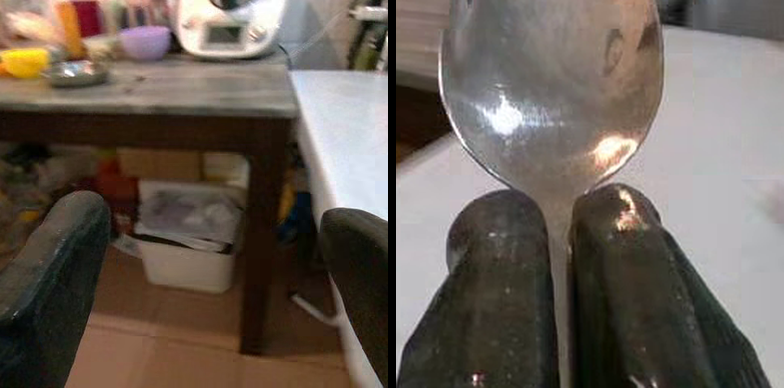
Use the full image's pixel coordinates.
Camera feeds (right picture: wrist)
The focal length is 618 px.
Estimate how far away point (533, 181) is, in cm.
11.5
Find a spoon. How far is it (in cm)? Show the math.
Location: (552, 25)
Endpoints: (449, 121), (635, 152)
Size in the image = sqrt((635 - 449)**2 + (152 - 121)**2) = 189 px
Actual size ~ 3.6 cm
Depth = focal length * actual size / size in the image = 618 * 3.6 / 189 = 11.8 cm
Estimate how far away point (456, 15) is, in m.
0.122
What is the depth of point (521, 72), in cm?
11.6
